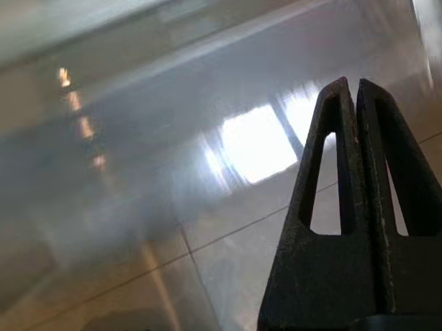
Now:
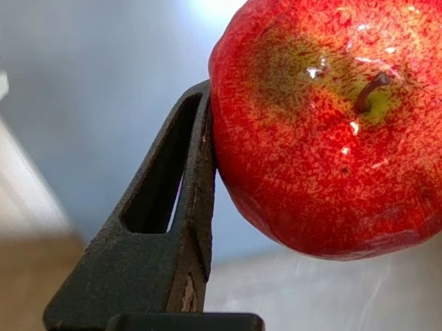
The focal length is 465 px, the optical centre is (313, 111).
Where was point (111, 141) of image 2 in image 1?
[85, 216]
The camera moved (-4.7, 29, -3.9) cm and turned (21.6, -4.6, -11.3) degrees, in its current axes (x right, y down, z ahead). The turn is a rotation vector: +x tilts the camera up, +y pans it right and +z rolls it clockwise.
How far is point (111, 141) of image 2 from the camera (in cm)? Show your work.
Same point in image 1: (85, 216)
Lens distortion: small
Corrected for the turn = (85, 216) rotated by (-21.6, 4.6, 11.3) degrees = (63, 365)
Shift in y = 365 - 141 = 224 px
Pixels from centre = 365 - 111 = 254 px
Depth = (focal length · move down - pixels from centre · move ahead) / shift = (465 · 29 - 254 · (-3.9)) / 224 = (13485 - (-990.6)) / 224 = 14475.6 / 224 = 64.6 cm
